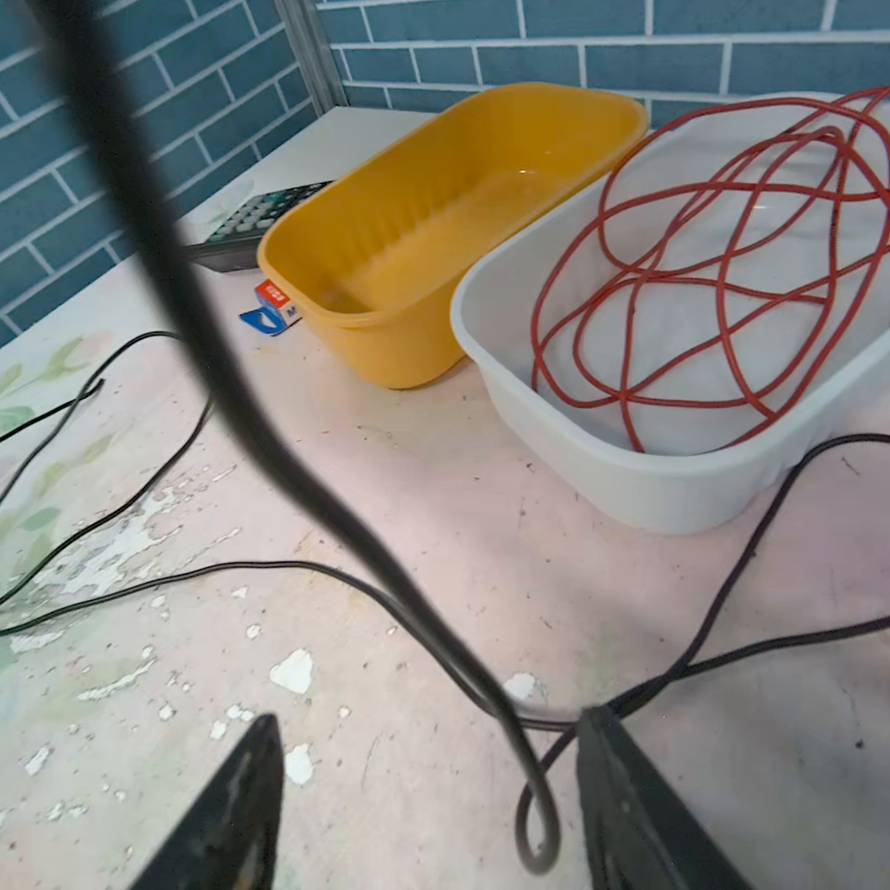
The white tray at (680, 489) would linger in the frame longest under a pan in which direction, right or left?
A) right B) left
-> A) right
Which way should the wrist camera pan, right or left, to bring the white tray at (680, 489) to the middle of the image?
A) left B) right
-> B) right
